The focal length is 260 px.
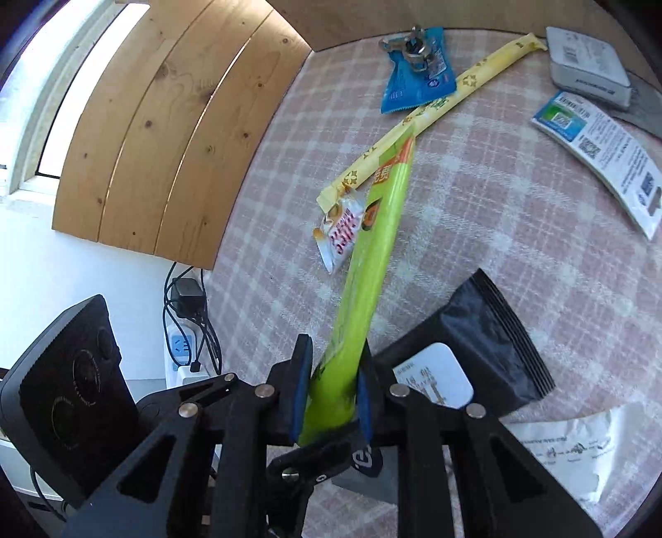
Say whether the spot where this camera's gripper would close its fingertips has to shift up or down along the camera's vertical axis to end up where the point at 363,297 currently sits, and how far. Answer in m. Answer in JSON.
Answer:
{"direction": "up", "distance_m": 0.029}

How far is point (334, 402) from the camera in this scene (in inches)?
3.61

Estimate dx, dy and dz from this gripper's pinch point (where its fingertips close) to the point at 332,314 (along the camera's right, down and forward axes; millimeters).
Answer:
(0, -9, 53)

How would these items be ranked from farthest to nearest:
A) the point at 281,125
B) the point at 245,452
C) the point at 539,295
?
1. the point at 281,125
2. the point at 539,295
3. the point at 245,452

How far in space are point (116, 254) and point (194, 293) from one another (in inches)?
5.63

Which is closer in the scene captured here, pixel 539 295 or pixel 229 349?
pixel 539 295

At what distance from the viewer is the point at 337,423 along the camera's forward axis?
0.093m

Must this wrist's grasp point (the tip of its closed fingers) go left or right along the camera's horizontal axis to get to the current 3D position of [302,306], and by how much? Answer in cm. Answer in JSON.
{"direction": "left", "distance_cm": 2.4}

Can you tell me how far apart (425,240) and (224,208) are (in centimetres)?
24.9

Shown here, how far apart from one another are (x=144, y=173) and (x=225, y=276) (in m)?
0.166

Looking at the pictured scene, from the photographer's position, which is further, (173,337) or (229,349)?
(173,337)

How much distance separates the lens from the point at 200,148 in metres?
0.244

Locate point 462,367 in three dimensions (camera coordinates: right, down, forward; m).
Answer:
(0.065, 0.046, 0.109)

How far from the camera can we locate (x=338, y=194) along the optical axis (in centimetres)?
18.3

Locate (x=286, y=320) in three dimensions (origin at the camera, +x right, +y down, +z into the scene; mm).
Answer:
(-39, 38, 213)

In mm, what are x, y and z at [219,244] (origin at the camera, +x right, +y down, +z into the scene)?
(-147, -41, 308)

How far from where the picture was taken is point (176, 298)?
291 mm

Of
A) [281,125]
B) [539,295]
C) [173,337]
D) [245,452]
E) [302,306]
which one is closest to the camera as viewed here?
[245,452]

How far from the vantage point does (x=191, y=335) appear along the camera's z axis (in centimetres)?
32.1

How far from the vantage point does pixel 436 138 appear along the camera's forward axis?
0.143 meters

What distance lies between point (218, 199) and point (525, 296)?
31.8 cm

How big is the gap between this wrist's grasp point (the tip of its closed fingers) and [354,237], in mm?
79

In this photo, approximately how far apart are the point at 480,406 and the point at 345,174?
0.559 ft

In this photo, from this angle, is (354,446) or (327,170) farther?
(327,170)

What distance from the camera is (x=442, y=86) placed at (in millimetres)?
131

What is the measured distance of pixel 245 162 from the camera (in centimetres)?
28.2

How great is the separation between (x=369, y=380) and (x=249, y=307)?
0.196 m
